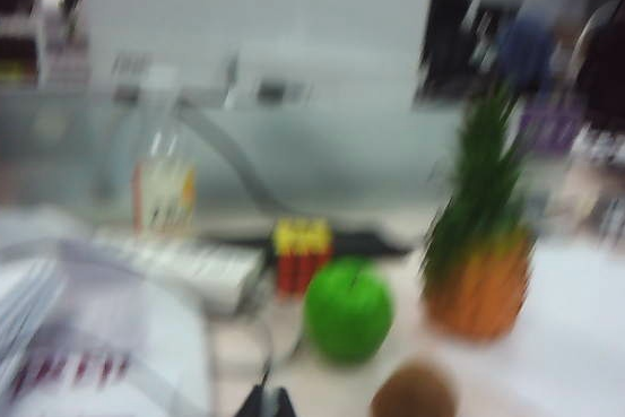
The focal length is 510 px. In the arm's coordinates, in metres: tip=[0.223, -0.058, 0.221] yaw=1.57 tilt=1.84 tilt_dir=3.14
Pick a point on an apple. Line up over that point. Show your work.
Apple: pixel (348, 302)
Where the gripper would land: below the image
Error right in the image: about 0.037 m
Error up in the image: about 0.299 m
Image right, in the arm's axes = (cos(yaw), sin(yaw)) = (cos(1.57), sin(1.57)) = (0.001, 1.000)
Image up, in the arm's axes = (-sin(yaw), cos(yaw)) = (-1.000, 0.001)
Move = error right * image right + error up * image up = 0.037 * (0.001, 1.000) + 0.299 * (-1.000, 0.001) = (-0.299, 0.037) m
Goal = tip + move = (0.223, -0.058) + (-0.299, 0.037) = (-0.076, -0.021) m
Distance to move = sqrt((-0.299)^2 + 0.037^2) = 0.301 m
Lined up already (within 0.02 m)? 0.301 >= 0.02, so no
